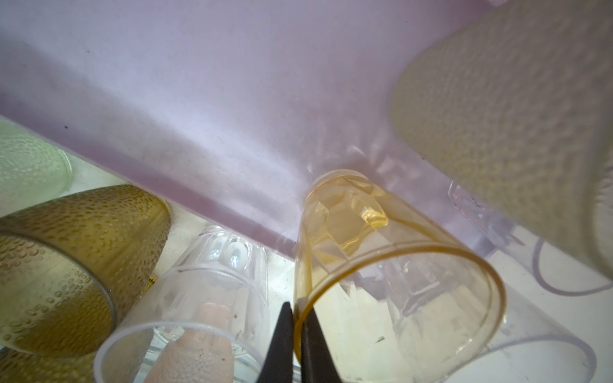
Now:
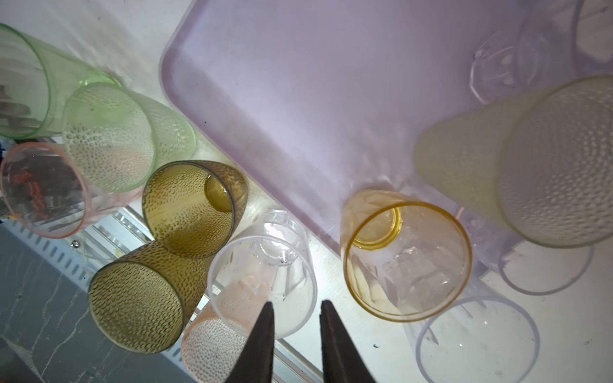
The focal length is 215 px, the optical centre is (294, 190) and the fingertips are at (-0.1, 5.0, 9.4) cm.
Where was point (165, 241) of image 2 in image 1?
[25, 341]
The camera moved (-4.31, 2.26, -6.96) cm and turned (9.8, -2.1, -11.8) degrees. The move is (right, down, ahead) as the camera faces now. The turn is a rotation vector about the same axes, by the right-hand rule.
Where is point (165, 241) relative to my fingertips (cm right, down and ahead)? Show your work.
Same point in image 1: (25, 341)
Lens distortion: small
Corrected for the turn = (25, 341) rotated by (-9.8, 2.1, 11.8) degrees = (-16, 328)
Disparity in x = -16 - 165 = -181 px
Pixels from centre = -16 - 294 = -310 px
Depth = (focal length · move right - pixels from centre · move ahead) / disparity = (215 · (-4.31) - (-310) · (-6.96)) / (-181) = (-926.65 - 2157.6) / (-181) = -3084.25 / (-181) = 17.0 cm
Right of the camera ≈ -10.2 cm
Down from the camera ≈ 3.7 cm
From the fingertips = (right, down, depth) - fingertips = (-10.2, 3.7, 17.0) - (-0.1, 5.0, 9.4) = (-10.1, -1.3, 7.6) cm
Between the fingers? no
